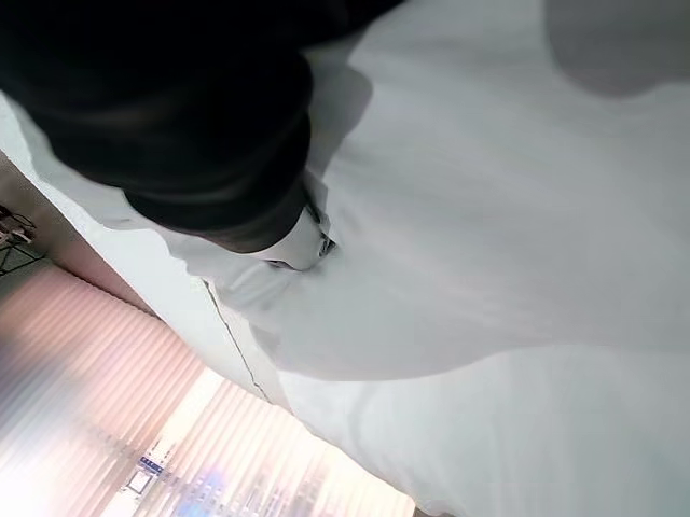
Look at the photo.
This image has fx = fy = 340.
The distance from the camera to the spot at pixel (136, 348) comes out to 2.07 metres.
